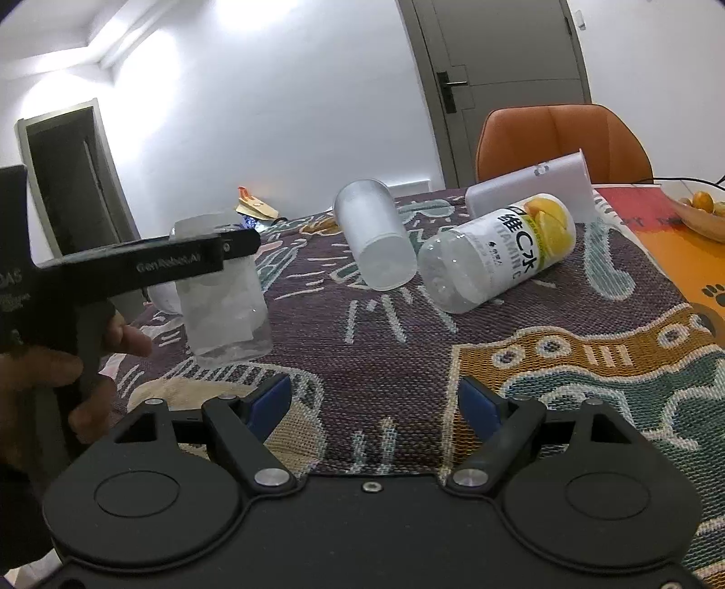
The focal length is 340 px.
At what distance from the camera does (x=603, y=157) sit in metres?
0.633

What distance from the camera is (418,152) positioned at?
1.635m

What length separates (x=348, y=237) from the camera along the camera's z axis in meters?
0.341

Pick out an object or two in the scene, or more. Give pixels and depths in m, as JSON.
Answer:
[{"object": "yellow label", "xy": [498, 253], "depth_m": 0.219}]

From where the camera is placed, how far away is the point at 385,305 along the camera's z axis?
0.945 ft

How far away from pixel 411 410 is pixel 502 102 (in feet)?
5.608

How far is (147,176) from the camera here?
2121mm

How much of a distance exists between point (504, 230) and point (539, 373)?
107mm

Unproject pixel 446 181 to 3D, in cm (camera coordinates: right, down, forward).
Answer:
(39.5, -62.7, 167.8)

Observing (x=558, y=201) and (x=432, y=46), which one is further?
(x=432, y=46)

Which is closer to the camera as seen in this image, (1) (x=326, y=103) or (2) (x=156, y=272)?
(2) (x=156, y=272)

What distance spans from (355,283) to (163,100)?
2476mm

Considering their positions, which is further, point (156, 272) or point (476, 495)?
point (156, 272)

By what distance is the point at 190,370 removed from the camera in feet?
0.883

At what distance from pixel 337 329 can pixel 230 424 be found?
0.653 ft

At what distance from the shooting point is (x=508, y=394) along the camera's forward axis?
0.540 feet

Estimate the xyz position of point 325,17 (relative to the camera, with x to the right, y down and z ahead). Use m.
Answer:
(-0.247, -1.516, 1.328)

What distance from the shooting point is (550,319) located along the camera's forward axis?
0.203 metres
